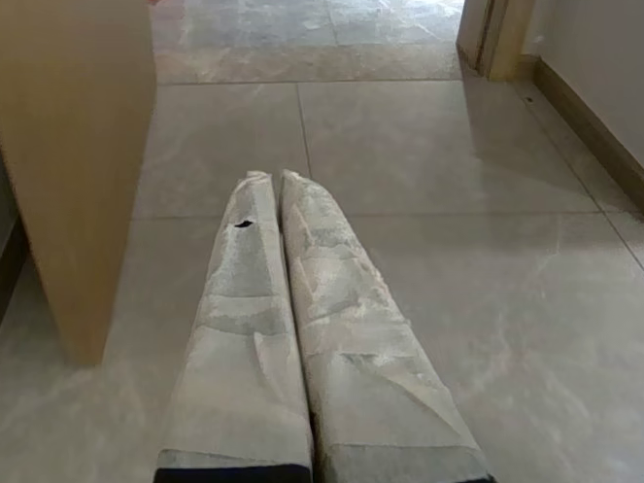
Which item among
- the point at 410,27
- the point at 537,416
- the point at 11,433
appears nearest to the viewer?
the point at 11,433

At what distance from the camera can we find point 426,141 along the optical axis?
1.614 m

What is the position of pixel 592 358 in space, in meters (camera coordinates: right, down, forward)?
(0.438, 0.191, 1.131)

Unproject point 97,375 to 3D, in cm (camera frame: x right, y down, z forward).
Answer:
(-36.7, 22.0, 100.2)

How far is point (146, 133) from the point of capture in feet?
5.035

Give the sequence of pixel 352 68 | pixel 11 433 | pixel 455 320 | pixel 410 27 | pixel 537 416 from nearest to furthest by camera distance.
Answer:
pixel 11 433 < pixel 537 416 < pixel 455 320 < pixel 352 68 < pixel 410 27

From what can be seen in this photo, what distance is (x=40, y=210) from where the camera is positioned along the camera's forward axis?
2.557 ft

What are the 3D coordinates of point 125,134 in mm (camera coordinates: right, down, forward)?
(-405, -221, 1265)

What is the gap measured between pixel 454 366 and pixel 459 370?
1.1 centimetres

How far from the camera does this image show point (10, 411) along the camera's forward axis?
0.933 meters

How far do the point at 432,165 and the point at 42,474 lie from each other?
1.064 metres

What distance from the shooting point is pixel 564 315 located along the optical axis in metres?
1.201

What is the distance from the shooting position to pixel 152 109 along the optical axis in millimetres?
1655

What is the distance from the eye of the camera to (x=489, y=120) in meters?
1.706

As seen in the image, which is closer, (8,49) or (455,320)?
(8,49)

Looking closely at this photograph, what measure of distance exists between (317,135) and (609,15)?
0.706 metres

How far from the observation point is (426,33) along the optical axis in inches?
83.38

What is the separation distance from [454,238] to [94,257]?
28.42 inches

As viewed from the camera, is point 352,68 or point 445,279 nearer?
point 445,279

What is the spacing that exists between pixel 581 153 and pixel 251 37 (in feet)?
3.426

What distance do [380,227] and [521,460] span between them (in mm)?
535

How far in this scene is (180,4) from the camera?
7.363ft
